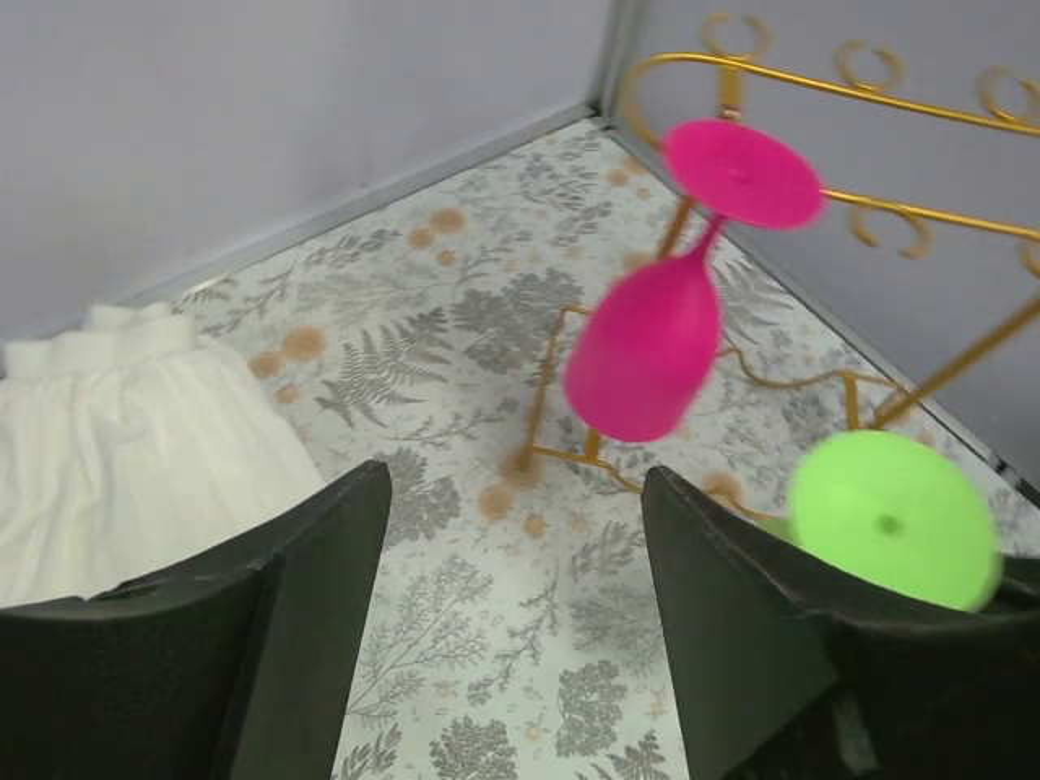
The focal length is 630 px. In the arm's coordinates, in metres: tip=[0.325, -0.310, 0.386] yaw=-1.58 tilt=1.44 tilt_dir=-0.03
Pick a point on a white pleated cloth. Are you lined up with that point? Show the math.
White pleated cloth: pixel (147, 450)
Going straight down, the gripper lands at: (434, 690)
Gap right in the image ~ -0.228 m
Gap up in the image ~ 0.153 m
Image right, in the arm's axes = (cos(yaw), sin(yaw)) = (cos(-1.58), sin(-1.58)) = (-0.009, -1.000)
Image up, in the arm's axes = (-sin(yaw), cos(yaw)) = (1.000, -0.009)
Move = gap right * image right + gap up * image up = -0.228 * (-0.009, -1.000) + 0.153 * (1.000, -0.009) = (0.155, 0.227) m
New position = tip + move = (0.325, -0.310) + (0.155, 0.227) = (0.480, -0.083) m
Distance to move = sqrt(0.155**2 + 0.227**2) = 0.275 m
Lined up (within 0.02 m)? 0.275 >= 0.02, so no
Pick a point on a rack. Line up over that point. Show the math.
Rack: pixel (735, 65)
Going straight down, the gripper lands at: (434, 690)
Gap right in the image ~ 0.118 m
Gap up in the image ~ 0.251 m
Image right, in the arm's axes = (cos(yaw), sin(yaw)) = (cos(-1.58), sin(-1.58)) = (-0.009, -1.000)
Image up, in the arm's axes = (-sin(yaw), cos(yaw)) = (1.000, -0.009)
Move = gap right * image right + gap up * image up = 0.118 * (-0.009, -1.000) + 0.251 * (1.000, -0.009) = (0.250, -0.120) m
New position = tip + move = (0.325, -0.310) + (0.250, -0.120) = (0.575, -0.430) m
Distance to move = sqrt(0.250**2 + (-0.120)**2) = 0.277 m
Lined up already (within 0.02 m)? 0.277 >= 0.02, so no
